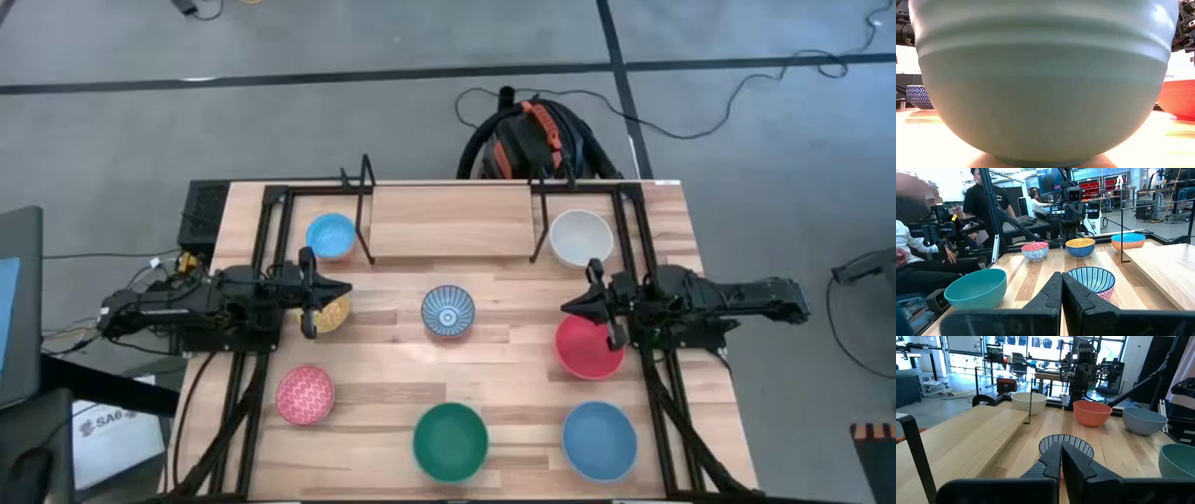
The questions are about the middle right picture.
Input: What's the left-right and up-down distance between where the gripper is pointing and the patterned bowl at pixel (1092, 281)? A rough figure will do.
Output: Right: 11 centimeters, down: 15 centimeters
Input: Give the depth of the patterned bowl at pixel (1092, 281) relative to the camera. A rough figure will do.
Output: 40 centimeters
